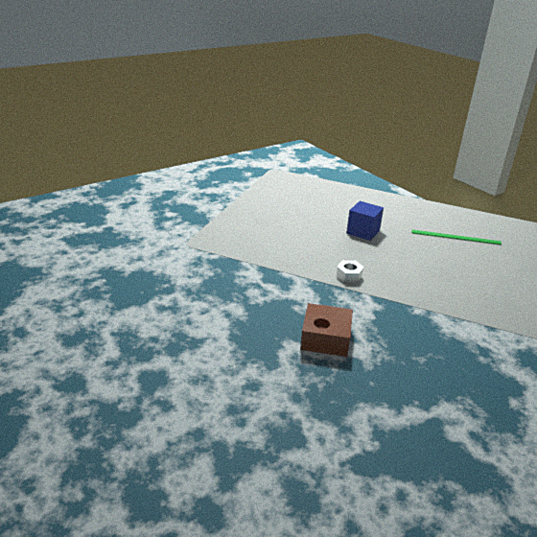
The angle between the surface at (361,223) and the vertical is 0°.
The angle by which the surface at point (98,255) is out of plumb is 90°.
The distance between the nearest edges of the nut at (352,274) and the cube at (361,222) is 4.7 in.
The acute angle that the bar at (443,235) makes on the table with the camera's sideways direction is 11°.
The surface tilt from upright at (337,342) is 0°.
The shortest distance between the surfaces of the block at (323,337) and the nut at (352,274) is 4.7 in.
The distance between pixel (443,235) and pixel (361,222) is 6.7 in.
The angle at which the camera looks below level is 32°.
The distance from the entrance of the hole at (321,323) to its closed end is 0.4 in.
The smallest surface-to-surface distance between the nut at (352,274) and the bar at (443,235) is 7.8 in.
